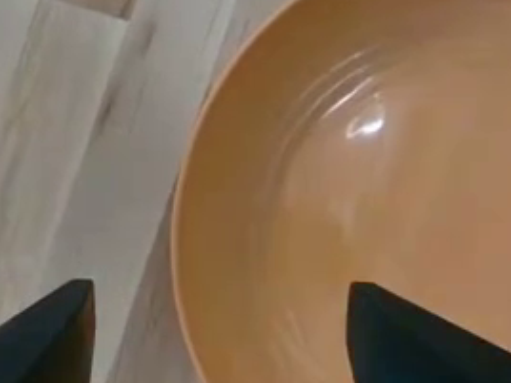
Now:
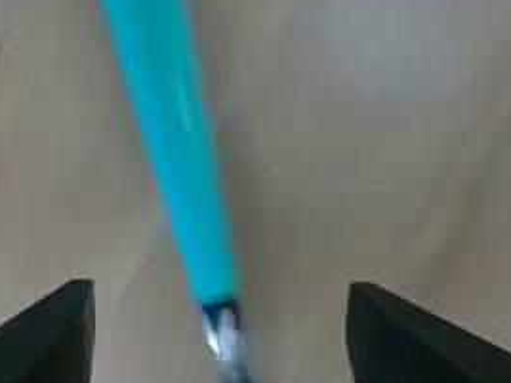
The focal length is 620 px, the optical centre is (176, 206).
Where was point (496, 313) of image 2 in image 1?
[29, 261]
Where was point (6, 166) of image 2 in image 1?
out of view
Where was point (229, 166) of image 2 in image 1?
out of view
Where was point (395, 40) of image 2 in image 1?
out of view
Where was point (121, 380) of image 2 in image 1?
out of view
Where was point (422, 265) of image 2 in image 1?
out of view
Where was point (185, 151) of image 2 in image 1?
out of view
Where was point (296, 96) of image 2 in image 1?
out of view
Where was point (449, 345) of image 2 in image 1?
on the gripper
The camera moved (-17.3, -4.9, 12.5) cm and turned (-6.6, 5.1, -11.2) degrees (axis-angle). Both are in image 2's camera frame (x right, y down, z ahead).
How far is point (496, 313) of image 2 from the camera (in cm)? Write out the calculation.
In image 1: (29, 261)
Lens distortion: small
With the camera's turn undone = (29, 261) rotated by (6.6, -5.1, 11.2) degrees = (-31, 155)
Shift in x = -31 - 496 = -527 px
Pixels from centre = -31 - 176 = -207 px
Depth = (focal length × move right - pixels from centre × move ahead) / shift = (620 × (-17.3) - (-207) × 12.5) / (-527) = (-10726 - (-2587.5)) / (-527) = -8138.5 / (-527) = 15.4 cm
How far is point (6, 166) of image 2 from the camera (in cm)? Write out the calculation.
In image 1: out of view, so can't triangulate
Estimated depth ≈ 14.9 cm
